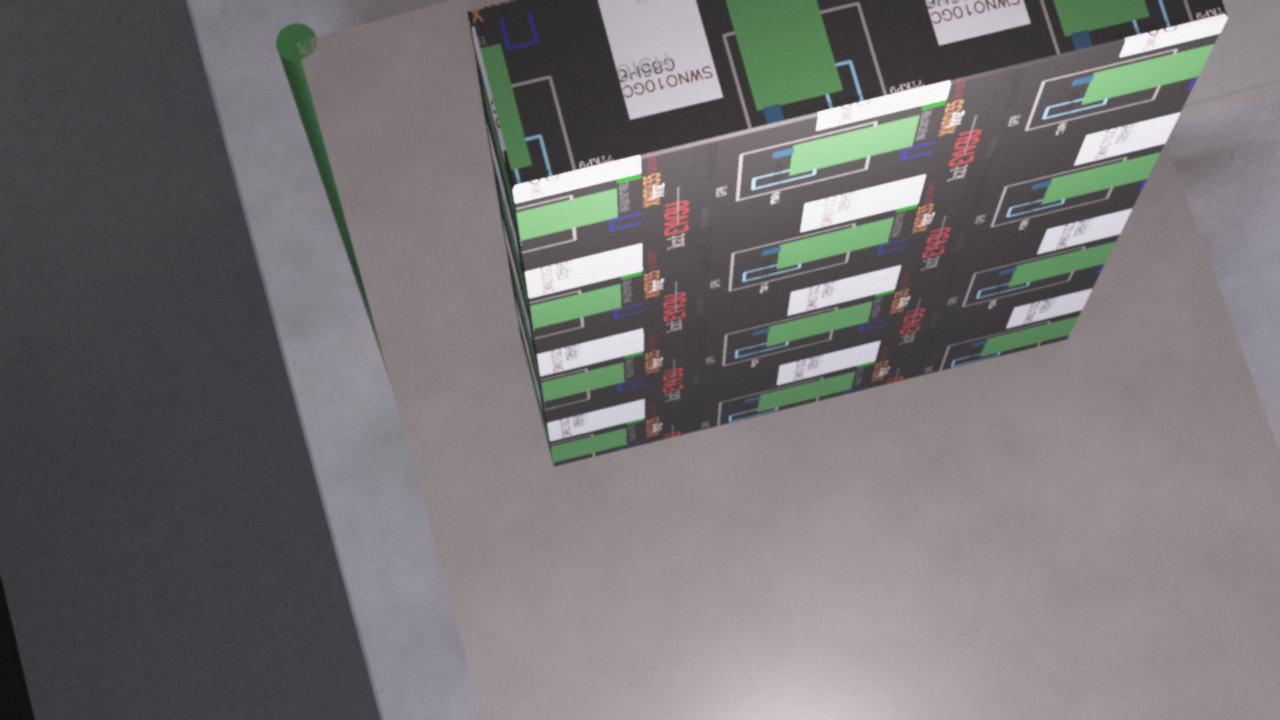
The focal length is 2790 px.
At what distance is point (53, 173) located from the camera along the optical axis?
2.489 m

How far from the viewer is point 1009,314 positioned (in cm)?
99.2

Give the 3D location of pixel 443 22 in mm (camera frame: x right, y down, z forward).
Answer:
(-76, -131, 1086)

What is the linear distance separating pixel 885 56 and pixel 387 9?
98.4cm

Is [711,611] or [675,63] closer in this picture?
[675,63]

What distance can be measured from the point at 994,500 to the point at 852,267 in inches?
6.96

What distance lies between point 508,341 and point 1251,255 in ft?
2.294

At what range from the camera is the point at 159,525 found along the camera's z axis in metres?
2.399

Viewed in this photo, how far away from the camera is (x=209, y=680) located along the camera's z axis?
7.749 feet

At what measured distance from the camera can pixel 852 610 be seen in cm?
102.1

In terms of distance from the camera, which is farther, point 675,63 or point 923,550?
point 923,550

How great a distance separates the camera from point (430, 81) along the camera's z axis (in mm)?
1079

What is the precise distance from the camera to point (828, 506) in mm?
1032

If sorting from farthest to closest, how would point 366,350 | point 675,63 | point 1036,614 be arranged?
point 366,350, point 1036,614, point 675,63

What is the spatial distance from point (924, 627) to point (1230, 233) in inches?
23.98

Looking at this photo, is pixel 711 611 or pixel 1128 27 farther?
pixel 711 611

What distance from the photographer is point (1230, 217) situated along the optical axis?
60.12 inches

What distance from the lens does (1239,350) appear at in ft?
3.436

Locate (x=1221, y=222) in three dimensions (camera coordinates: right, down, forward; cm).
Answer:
(31.9, -7.5, 153.2)

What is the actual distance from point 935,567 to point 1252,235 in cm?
61.8

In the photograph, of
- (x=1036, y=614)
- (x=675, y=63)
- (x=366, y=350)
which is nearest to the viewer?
(x=675, y=63)

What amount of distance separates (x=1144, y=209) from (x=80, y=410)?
152.8cm

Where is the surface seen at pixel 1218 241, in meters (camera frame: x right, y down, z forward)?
(0.325, -0.067, 1.568)
